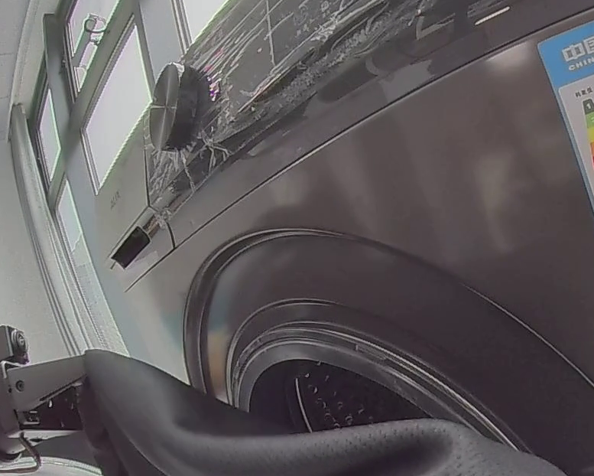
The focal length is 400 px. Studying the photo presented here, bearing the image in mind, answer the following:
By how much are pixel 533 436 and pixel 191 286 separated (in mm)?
285

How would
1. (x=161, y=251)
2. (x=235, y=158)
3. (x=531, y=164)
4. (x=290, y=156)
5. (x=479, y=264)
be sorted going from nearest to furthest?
(x=531, y=164) < (x=479, y=264) < (x=290, y=156) < (x=235, y=158) < (x=161, y=251)

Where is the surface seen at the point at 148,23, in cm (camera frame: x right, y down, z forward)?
(-60.7, -78.3, 148.5)

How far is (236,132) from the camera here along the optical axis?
24.0cm

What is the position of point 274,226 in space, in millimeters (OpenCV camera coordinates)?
(-13, -7, 248)

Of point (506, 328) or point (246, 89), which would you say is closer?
point (506, 328)

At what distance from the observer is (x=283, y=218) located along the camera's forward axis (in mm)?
239

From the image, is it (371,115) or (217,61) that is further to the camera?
(217,61)

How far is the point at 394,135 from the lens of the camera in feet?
0.556

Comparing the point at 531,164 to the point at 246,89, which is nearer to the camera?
the point at 531,164

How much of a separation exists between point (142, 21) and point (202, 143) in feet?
5.016

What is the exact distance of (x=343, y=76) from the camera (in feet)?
0.584

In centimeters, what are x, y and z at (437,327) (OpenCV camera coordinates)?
(6.8, 4.5, 18.8)

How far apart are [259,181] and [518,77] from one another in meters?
0.157

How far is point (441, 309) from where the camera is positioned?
0.592 feet

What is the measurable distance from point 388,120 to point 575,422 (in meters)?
0.166

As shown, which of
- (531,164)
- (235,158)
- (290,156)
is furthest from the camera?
(235,158)

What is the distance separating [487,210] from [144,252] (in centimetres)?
34.7

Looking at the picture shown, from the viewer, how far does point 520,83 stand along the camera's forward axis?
0.406ft

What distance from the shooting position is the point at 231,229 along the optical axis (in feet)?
0.925

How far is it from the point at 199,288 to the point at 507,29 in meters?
0.298

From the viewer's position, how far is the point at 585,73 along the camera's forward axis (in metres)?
0.105

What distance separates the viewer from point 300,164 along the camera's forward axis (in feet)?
0.709
